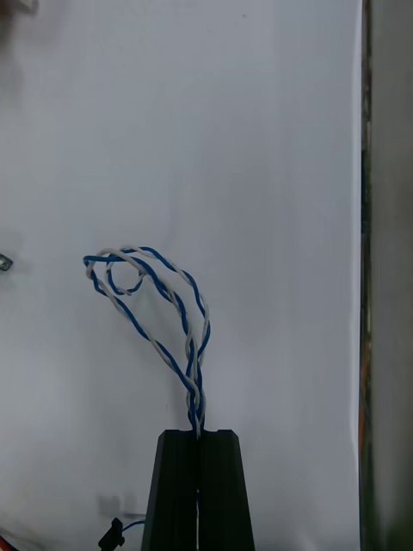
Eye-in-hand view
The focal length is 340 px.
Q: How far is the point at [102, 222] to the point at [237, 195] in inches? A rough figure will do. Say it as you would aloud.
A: two inches
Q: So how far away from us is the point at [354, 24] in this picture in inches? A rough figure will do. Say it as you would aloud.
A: four inches
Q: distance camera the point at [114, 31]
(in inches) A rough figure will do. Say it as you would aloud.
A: four inches
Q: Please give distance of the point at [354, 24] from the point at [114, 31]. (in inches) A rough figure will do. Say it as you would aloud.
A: three inches
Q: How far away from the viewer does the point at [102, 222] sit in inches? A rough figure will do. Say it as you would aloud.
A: five inches
